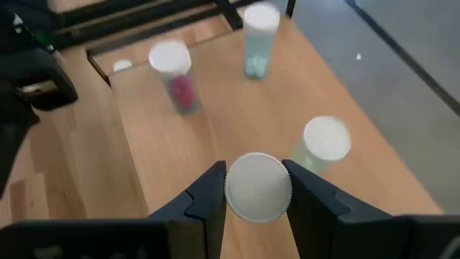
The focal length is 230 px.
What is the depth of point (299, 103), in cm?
20.8
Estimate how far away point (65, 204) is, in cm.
31.0
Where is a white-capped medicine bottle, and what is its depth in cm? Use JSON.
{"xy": [259, 188], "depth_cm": 8.9}
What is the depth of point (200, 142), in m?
0.191
